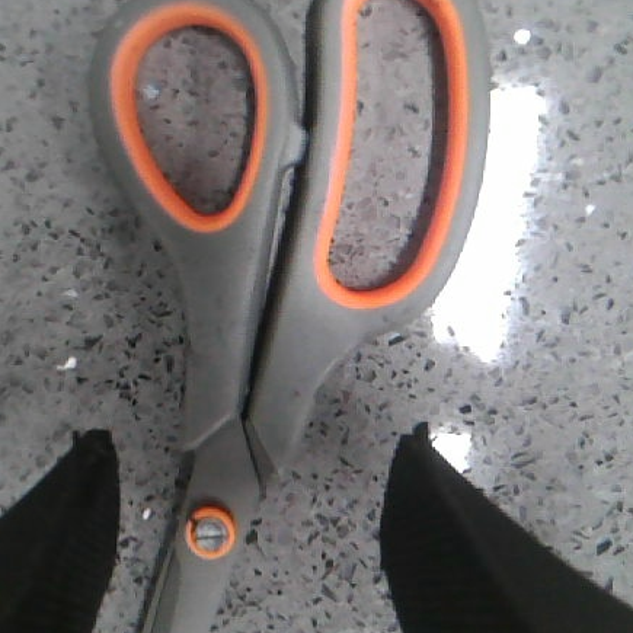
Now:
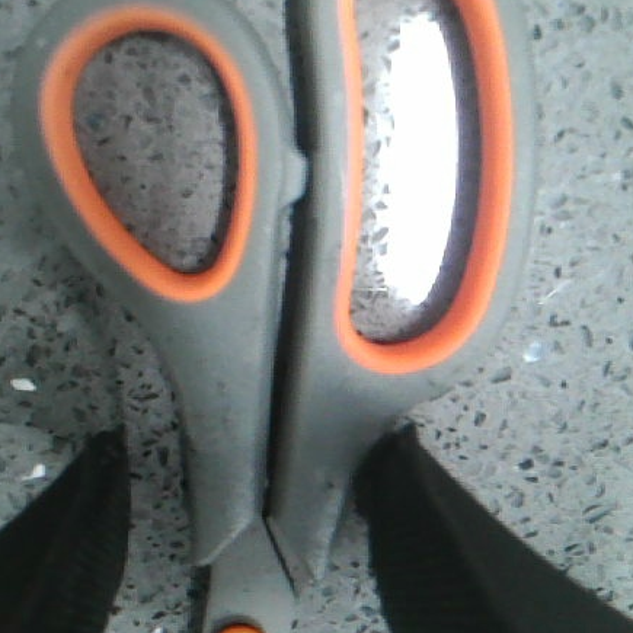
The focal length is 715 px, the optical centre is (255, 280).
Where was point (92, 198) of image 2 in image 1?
[140, 144]
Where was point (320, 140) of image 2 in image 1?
[318, 116]
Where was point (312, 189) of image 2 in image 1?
[308, 156]
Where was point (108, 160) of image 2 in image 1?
[156, 122]
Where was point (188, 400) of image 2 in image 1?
[192, 311]
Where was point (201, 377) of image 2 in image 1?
[205, 293]
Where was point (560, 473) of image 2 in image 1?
[494, 421]
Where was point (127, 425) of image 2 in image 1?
[144, 334]
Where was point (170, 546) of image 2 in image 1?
[166, 440]
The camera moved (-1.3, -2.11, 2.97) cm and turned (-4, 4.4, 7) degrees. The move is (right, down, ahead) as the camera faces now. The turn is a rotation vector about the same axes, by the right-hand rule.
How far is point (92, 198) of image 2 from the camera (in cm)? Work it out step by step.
Match in image 1: (140, 144)
Lens distortion: small
Corrected for the turn = (140, 144) rotated by (4, -4.4, -7) degrees = (61, 108)
Disparity in y = 108 − 198 = -90 px
Pixels from centre = 108 − 280 = -172 px
Depth = (focal length × move down − pixels from centre × move ahead) / disparity = (715 × (-2.11) − (-172) × 2.97) / (-90) = (-1508.65 − (-510.84)) / (-90) = -997.81 / (-90) = 11.1 cm
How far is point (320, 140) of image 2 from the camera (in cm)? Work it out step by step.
Match in image 1: (318, 116)
Lens distortion: small
Corrected for the turn = (318, 116) rotated by (4, -4.4, -7) degrees = (240, 60)
Disparity in x = 240 − 320 = -80 px
Pixels from centre = 240 − 255 = -15 px
Depth = (focal length × move right − pixels from centre × move ahead) / disparity = (715 × (-1.3) − (-15) × 2.97) / (-80) = (-929.5 − (-44.55)) / (-80) = -884.95 / (-80) = 11.1 cm
